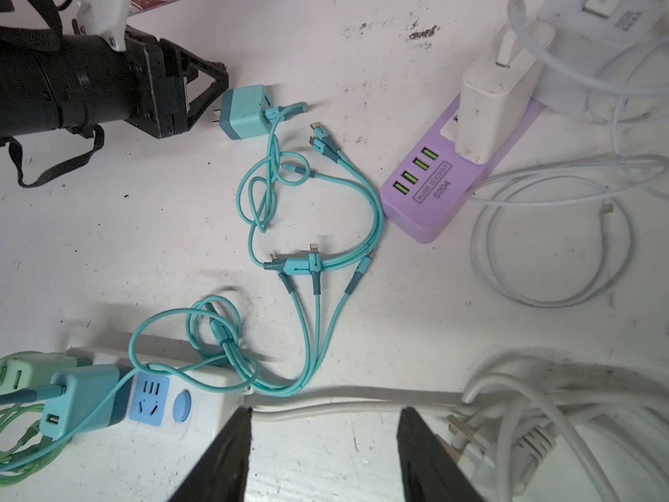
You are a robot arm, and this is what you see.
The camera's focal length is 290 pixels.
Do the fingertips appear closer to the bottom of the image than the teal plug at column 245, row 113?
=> Yes.
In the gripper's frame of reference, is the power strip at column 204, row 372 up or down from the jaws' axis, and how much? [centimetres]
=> The TCP, moving up or down in the tool frame to center on the power strip at column 204, row 372, needs to go 9.1 centimetres down.
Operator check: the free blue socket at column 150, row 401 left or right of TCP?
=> Looks like left.
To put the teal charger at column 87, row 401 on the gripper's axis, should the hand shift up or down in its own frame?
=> For pointing at the teal charger at column 87, row 401, the required vertical shift in the gripper's frame is down.
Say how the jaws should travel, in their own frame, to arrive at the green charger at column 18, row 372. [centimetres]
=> In the gripper's own frame, the offset from the fingertips to the green charger at column 18, row 372 is 23.1 centimetres to the left, 8.7 centimetres down and 10.0 centimetres forward.
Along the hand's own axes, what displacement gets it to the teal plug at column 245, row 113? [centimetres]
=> The fingertips will meet the teal plug at column 245, row 113 after a gripper-frame move of 7.3 centimetres to the left, 7.5 centimetres up and 24.7 centimetres forward.
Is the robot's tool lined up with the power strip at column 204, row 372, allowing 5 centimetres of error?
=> No
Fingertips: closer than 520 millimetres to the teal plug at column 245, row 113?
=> Yes
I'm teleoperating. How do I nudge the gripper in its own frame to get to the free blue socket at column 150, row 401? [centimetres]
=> The hand-frame displacement from the fingertips to the free blue socket at column 150, row 401 is 13.6 centimetres to the left, 11.2 centimetres down and 9.6 centimetres forward.
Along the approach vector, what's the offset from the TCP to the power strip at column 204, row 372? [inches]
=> 4.1 inches from the fingertips.
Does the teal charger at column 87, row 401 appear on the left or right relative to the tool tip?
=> Confirmed: left.
